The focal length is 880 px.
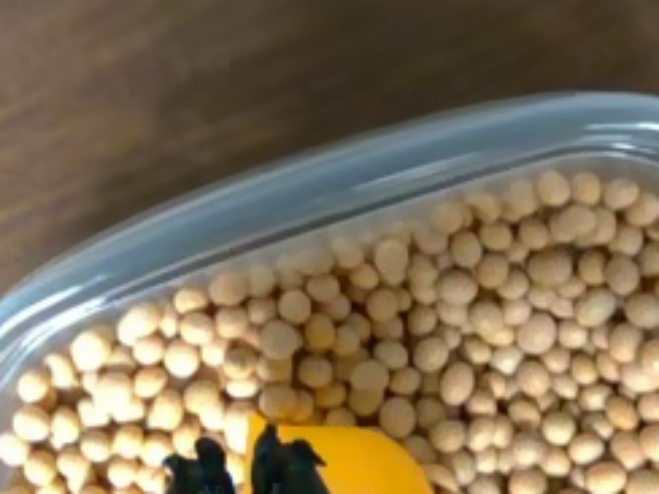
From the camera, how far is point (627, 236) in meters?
0.166

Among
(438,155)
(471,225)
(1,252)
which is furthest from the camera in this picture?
(1,252)

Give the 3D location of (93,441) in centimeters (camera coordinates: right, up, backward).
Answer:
(-4.4, -3.6, -16.0)

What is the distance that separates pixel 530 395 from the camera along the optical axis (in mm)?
175

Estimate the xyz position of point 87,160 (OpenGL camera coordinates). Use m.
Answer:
(-0.062, 0.022, -0.219)

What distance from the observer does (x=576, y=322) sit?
0.173 metres

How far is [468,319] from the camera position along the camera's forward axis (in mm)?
172

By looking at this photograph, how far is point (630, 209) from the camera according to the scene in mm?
164

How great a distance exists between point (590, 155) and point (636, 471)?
61 millimetres

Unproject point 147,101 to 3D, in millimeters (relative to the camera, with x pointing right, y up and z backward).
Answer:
(-47, 37, -219)

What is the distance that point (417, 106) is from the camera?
0.219m

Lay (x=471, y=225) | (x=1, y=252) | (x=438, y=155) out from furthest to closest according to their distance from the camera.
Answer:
(x=1, y=252) → (x=471, y=225) → (x=438, y=155)

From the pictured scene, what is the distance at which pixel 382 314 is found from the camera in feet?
0.555

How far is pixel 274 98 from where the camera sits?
219mm

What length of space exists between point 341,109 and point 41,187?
7.9cm

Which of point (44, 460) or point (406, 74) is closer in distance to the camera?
point (44, 460)

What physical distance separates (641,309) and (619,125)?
0.123ft

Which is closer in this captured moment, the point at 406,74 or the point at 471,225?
the point at 471,225

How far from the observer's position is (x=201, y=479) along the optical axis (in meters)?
0.091

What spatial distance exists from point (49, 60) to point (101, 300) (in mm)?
96

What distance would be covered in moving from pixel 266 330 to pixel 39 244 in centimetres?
8.5

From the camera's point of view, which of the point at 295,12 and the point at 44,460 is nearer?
the point at 44,460
